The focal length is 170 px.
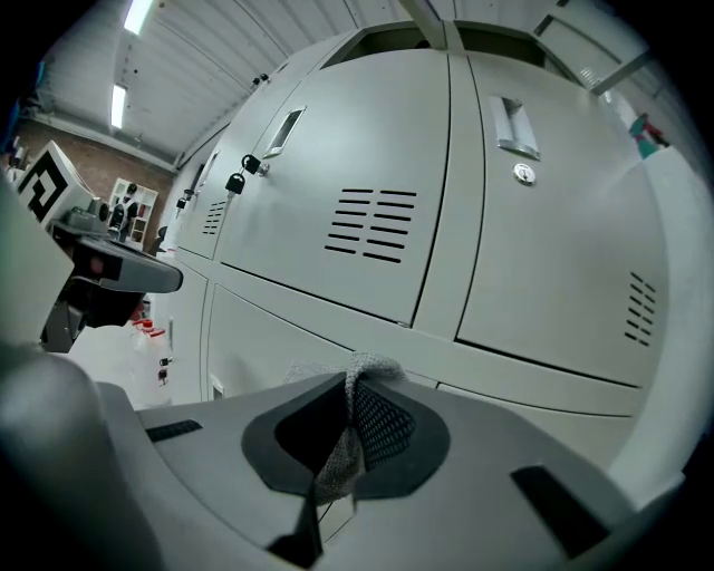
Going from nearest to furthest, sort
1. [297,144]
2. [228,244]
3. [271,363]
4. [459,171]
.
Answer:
1. [459,171]
2. [271,363]
3. [297,144]
4. [228,244]

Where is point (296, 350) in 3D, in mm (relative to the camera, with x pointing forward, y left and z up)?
(144, 52, -58)

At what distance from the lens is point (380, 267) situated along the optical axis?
124mm

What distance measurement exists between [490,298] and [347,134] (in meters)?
0.211

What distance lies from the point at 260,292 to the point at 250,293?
18 millimetres

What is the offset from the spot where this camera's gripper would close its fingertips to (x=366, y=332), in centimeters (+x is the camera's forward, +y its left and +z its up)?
(1.7, -1.7, 1.9)

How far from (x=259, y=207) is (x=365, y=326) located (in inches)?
7.56

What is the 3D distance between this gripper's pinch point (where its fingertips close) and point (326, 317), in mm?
44

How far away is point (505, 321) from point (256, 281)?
22.9 centimetres

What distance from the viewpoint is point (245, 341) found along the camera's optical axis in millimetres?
171

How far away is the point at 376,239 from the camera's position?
0.128m

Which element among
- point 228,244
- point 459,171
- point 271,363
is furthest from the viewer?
point 228,244

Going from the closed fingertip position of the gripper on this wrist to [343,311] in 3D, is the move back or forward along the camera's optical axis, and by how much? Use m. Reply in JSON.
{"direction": "forward", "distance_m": 0.025}

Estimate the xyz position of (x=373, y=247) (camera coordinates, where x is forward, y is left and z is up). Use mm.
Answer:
(128, -15, 31)

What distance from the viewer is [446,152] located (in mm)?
112

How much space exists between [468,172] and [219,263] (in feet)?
1.030

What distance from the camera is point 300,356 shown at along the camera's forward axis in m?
0.141

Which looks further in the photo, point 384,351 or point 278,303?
point 278,303

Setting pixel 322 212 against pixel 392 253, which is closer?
pixel 392 253

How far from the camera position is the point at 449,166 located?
0.365ft

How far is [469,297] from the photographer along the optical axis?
0.330 ft

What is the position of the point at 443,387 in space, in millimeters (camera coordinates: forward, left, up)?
(100, -63, -70)

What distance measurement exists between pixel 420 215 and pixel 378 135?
0.105 meters

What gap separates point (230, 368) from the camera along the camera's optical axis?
0.594 ft

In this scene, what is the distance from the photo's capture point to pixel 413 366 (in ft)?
0.358

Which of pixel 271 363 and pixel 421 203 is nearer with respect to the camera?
pixel 421 203

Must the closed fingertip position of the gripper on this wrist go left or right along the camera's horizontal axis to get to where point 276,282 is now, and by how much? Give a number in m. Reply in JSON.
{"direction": "left", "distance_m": 0.071}
